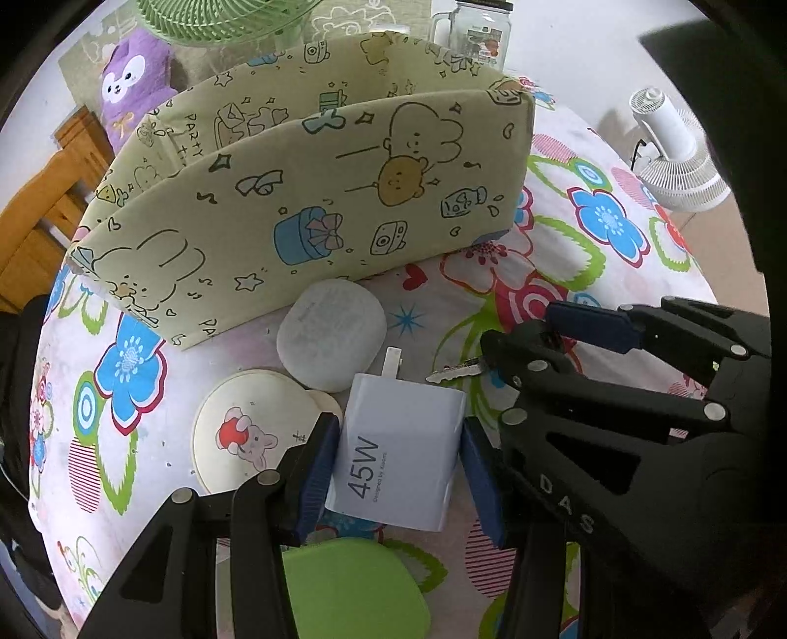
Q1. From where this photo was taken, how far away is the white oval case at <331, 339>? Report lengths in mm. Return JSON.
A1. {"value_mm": 132}

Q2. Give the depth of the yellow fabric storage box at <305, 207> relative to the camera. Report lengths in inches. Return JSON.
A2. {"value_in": 3.8}

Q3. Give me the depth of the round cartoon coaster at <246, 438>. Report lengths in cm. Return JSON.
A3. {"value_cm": 12.3}

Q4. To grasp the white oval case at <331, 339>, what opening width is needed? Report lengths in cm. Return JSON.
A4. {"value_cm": 4.6}

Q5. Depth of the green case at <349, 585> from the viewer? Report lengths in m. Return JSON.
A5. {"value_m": 0.100}

